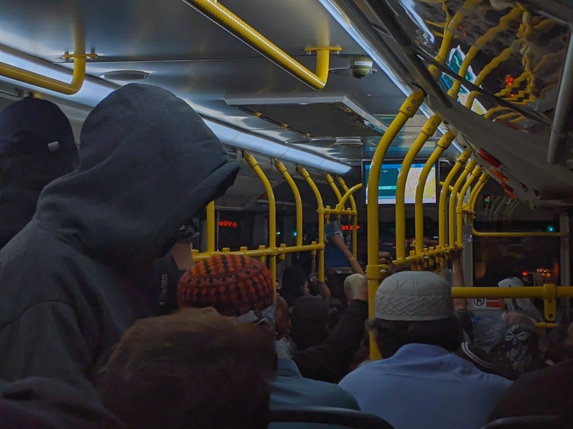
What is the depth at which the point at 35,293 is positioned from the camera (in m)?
1.19

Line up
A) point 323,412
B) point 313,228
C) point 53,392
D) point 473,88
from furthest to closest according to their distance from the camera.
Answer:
point 313,228 → point 473,88 → point 323,412 → point 53,392

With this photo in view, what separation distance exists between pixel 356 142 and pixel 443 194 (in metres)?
1.46

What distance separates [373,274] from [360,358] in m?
0.59

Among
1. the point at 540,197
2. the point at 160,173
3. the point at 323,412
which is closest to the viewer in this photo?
the point at 323,412

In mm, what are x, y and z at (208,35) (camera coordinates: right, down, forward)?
(-363, -839, 3285)

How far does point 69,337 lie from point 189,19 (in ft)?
6.76

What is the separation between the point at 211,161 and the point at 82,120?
332 cm

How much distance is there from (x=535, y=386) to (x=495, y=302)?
5.16 m

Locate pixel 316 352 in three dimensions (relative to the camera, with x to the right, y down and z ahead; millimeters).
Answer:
(107, 493, 2508)

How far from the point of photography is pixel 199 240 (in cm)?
751

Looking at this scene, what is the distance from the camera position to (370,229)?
2.59m

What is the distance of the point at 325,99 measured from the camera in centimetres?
383

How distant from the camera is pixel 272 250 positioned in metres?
4.88

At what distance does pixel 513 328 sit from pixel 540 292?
1.21 ft

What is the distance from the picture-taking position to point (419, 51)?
1.95 metres

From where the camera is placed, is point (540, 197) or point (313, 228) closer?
point (540, 197)

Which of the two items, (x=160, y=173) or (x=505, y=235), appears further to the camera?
(x=505, y=235)

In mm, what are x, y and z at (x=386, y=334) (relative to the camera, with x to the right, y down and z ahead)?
(287, 346, 2016)

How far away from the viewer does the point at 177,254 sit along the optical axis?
1778 mm

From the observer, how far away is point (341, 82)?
14.4 ft

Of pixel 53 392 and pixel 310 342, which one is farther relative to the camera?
pixel 310 342

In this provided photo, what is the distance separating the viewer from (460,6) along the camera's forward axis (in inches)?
53.3
